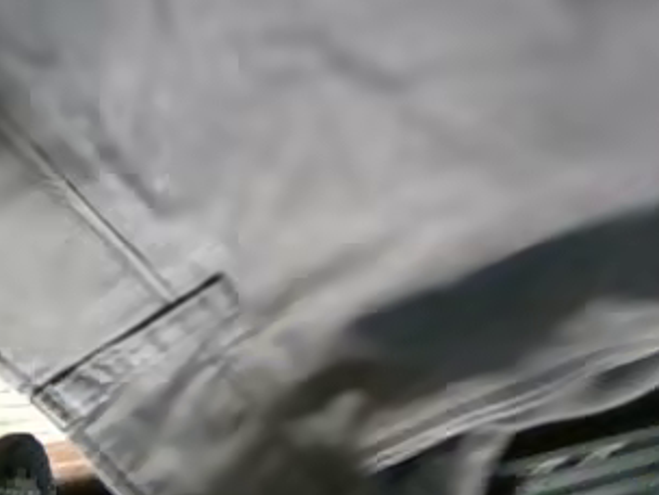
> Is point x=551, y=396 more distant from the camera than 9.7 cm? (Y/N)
Y.
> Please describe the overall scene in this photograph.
A wrinkled grey cloth with visible seams, which appears to be a garment, fills most of the view. Its lower part is in shadow, with folds and stitched edges running towards the right. Small parts of the surroundings are visible in the lower corners, including a bright area and a dark object on the left.
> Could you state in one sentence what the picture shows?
The picture shows a blurry close-up of creased grey fabric with stitched seams and a deep shadow across its lower part.
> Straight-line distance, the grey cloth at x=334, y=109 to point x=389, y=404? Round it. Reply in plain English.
I'd say 10 cm.
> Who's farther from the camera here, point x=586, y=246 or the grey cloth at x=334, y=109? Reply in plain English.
Probably point x=586, y=246.
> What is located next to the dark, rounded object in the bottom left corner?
An orange-brown surface is next to the dark, rounded object.
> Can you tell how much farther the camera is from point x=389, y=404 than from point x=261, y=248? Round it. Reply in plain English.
Point x=389, y=404 is farther by 4 cm.
